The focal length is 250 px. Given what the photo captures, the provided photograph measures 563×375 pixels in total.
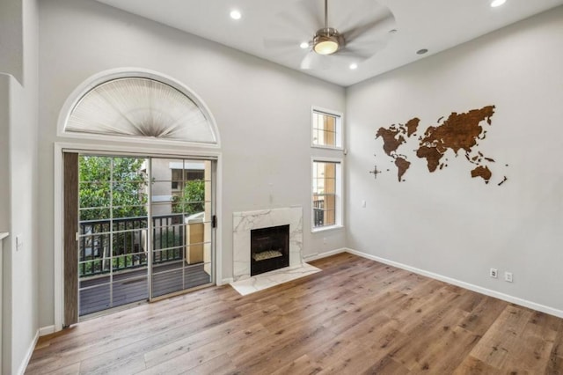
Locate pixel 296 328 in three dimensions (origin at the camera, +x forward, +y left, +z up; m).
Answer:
(2.85, -0.18, -1.64)

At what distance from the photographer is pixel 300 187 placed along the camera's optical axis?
495 cm

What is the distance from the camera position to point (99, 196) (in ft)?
10.1

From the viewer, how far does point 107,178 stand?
10.3 feet

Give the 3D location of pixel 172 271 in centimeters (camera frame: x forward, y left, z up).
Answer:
(369, 163, -126)

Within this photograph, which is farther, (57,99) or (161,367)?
(57,99)

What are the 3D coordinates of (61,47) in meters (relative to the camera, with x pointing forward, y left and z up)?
(2.79, 2.51, 1.60)

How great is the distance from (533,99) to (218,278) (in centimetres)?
518

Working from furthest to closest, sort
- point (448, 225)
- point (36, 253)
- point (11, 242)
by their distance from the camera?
point (448, 225), point (36, 253), point (11, 242)

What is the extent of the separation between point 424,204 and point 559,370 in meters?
2.56

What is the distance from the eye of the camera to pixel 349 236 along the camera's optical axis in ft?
18.8

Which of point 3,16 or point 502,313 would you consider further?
point 502,313

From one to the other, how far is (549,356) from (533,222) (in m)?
1.68

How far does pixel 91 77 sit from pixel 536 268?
6203 millimetres

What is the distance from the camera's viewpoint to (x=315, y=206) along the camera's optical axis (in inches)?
217

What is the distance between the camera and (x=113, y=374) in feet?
7.13

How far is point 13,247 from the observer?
6.65ft

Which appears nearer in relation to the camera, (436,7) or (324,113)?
(436,7)

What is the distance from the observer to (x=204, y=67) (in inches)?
149

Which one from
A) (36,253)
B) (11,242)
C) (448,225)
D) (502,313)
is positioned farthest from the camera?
(448,225)

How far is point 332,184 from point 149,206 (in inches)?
153

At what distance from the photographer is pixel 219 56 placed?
3924mm

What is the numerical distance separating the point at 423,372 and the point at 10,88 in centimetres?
425
